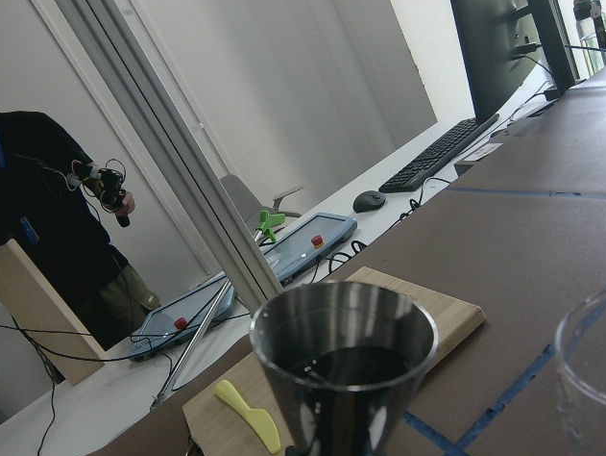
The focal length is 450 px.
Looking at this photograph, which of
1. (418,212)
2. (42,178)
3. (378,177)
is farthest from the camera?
(378,177)

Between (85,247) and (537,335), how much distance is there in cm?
140.6

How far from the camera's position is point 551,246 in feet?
1.760

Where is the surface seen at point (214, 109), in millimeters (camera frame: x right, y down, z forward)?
(-498, -668, 2524)

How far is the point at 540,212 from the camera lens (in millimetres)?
614

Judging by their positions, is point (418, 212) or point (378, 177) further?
point (378, 177)

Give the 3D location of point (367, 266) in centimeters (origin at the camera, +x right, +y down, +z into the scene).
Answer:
(9.8, 5.9, 68.2)

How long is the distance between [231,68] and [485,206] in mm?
2144

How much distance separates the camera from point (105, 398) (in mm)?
1010

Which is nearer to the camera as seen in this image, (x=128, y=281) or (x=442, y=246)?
(x=442, y=246)

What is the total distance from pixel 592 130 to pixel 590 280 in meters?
0.418

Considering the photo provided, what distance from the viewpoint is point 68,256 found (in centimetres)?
143.2

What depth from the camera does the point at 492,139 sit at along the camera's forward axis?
1053 millimetres

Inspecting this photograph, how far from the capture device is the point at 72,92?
2223 millimetres

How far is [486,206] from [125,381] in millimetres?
872

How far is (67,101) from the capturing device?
222.0 cm

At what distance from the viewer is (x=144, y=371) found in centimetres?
102.8

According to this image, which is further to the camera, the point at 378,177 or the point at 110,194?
the point at 378,177

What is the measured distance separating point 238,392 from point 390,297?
1.366 feet

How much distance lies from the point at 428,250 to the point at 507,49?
62.0 centimetres

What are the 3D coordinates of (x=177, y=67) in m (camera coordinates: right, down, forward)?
(-0.678, -0.862, 2.416)

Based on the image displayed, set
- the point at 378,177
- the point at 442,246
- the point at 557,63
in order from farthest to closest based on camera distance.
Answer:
the point at 378,177 > the point at 557,63 > the point at 442,246

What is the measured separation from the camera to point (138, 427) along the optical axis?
632 millimetres
